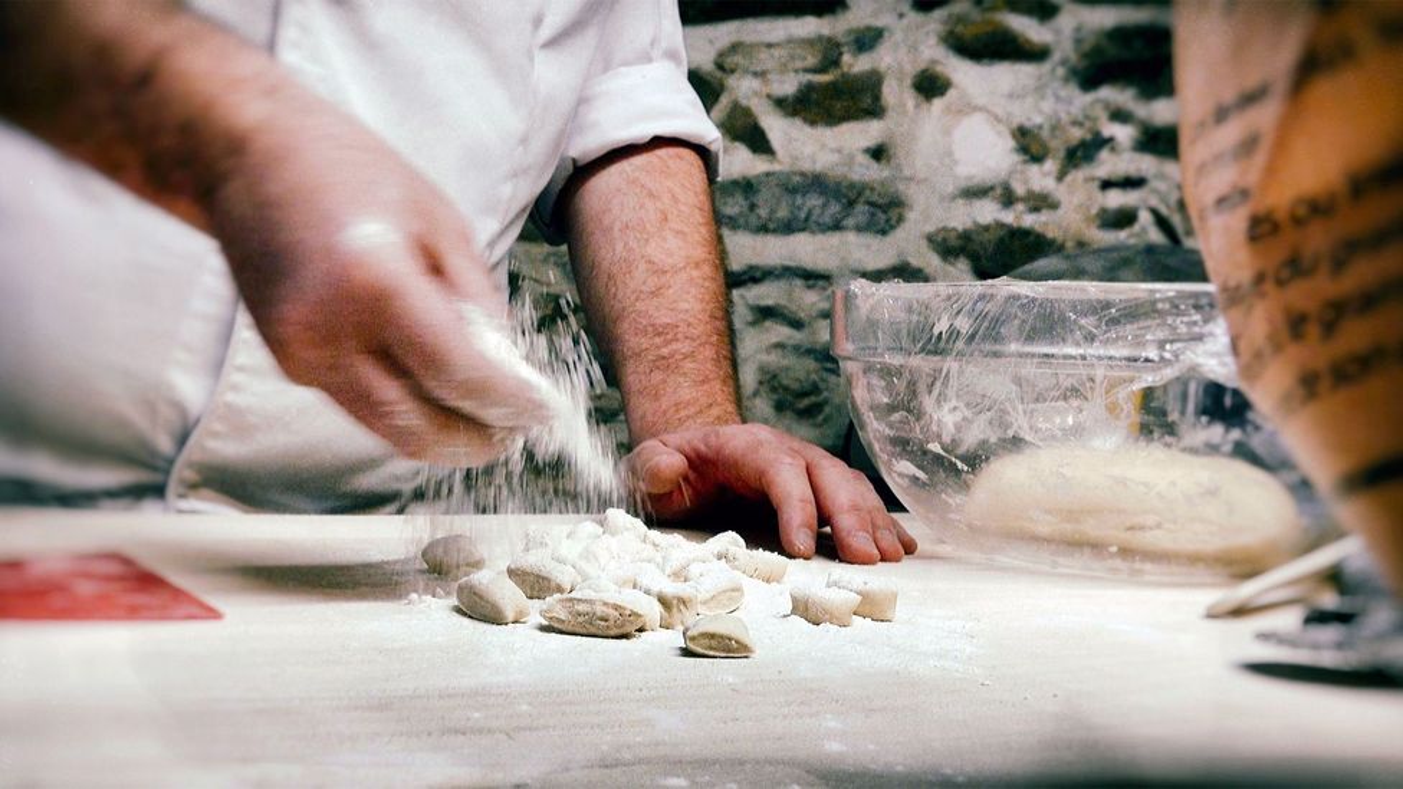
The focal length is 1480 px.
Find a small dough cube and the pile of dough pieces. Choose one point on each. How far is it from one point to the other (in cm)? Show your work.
Small dough cube: pixel (592, 615), depth ~ 65.4 cm
Pile of dough pieces: pixel (641, 582), depth ~ 71.0 cm
Difference across the image ~ 2.1 cm
Depth difference = 71.0 - 65.4 = 5.6 cm
Total distance = sqrt(difference across the image**2 + depth difference**2) = sqrt(2.1**2 + 5.6**2) = 6.0 cm
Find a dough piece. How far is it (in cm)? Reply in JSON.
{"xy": [1139, 503], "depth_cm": 66.9}
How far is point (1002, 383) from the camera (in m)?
0.764
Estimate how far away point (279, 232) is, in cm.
48.2
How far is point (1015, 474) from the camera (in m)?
0.775
